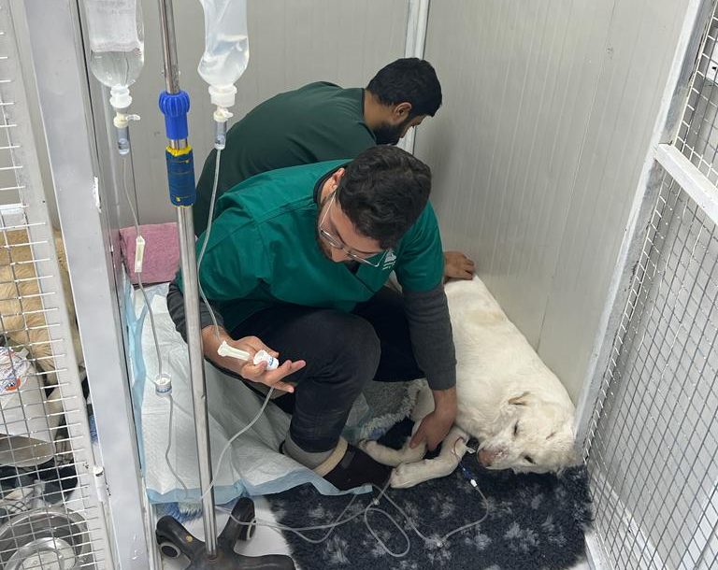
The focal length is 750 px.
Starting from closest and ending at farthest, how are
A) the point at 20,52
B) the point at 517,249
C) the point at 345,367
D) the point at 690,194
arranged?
the point at 20,52
the point at 690,194
the point at 345,367
the point at 517,249

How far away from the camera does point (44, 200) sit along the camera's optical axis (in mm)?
964

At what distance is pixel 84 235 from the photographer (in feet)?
3.31

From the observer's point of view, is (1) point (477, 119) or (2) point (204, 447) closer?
(2) point (204, 447)

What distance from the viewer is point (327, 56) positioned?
2330 millimetres

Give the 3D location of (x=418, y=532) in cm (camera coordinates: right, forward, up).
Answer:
(13, 163, -53)

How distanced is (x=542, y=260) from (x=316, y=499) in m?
0.75

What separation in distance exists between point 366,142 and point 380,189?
0.71m

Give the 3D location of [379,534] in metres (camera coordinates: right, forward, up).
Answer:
(0.04, 1.61, -0.54)

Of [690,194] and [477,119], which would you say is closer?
[690,194]

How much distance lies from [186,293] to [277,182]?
0.45 meters

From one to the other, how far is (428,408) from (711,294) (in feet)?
2.59

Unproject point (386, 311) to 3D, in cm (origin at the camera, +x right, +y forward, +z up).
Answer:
(7, 183, -6)

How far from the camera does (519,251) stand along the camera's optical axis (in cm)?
187

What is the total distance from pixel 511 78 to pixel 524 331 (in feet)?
2.05

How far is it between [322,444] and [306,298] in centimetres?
34

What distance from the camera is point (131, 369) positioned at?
1.58 meters

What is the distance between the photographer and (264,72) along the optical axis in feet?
7.54

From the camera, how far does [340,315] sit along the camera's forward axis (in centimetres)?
155

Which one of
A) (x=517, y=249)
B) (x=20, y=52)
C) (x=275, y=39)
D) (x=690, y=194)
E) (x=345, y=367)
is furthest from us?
(x=275, y=39)

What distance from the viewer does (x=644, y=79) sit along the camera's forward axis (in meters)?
1.32

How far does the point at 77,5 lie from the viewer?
1.04m
